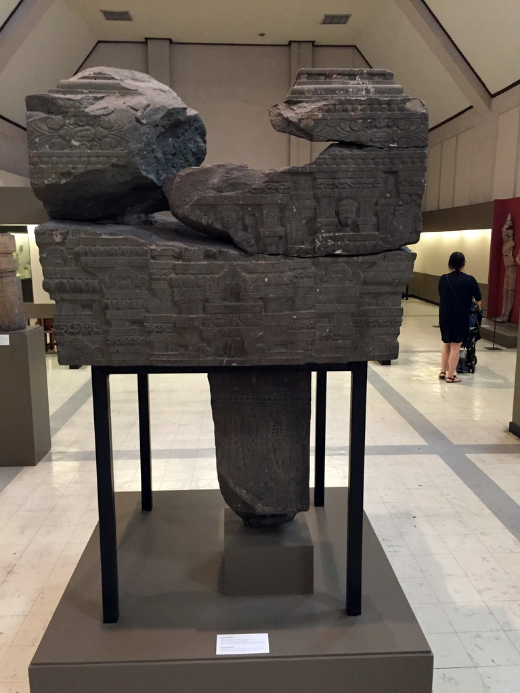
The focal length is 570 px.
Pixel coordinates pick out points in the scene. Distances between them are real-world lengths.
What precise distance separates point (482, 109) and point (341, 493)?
9.73 m

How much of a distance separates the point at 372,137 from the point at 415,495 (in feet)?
9.24

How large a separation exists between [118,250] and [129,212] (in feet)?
1.19

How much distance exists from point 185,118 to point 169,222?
48 centimetres

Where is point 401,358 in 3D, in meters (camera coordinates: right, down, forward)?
(2.11, 0.18, 8.40)

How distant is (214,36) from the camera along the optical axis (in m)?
11.2

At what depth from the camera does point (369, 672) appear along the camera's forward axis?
229 cm

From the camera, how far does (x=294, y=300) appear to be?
7.29 feet

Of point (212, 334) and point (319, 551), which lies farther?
point (319, 551)

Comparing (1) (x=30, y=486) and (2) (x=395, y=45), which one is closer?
(1) (x=30, y=486)

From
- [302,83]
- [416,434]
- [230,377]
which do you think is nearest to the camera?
[302,83]

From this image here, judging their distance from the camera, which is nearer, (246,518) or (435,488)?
(246,518)

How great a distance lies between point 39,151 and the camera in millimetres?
2125

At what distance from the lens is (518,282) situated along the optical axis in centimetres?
980

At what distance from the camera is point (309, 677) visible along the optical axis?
228 cm

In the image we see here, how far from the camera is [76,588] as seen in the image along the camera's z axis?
8.86ft

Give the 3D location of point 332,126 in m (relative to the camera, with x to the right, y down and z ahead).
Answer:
(0.27, -0.83, 2.13)

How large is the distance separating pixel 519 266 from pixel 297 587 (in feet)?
28.1

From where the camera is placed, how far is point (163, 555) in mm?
2965

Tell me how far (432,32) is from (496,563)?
8.92 meters

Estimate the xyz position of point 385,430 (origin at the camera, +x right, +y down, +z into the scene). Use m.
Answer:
(1.20, 0.80, 5.39)

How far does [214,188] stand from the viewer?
7.23 feet

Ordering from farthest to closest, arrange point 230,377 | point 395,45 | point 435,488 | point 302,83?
point 395,45, point 435,488, point 230,377, point 302,83
